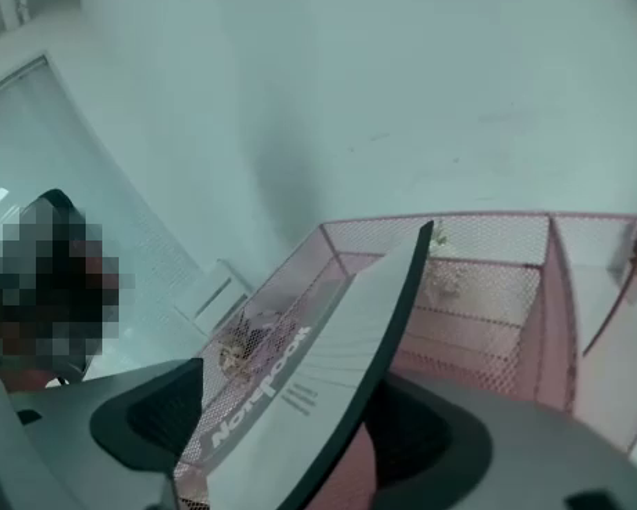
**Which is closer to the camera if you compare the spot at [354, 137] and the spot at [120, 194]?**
spot at [354, 137]

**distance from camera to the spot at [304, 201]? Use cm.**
58.2

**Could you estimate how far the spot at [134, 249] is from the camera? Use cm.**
73.8

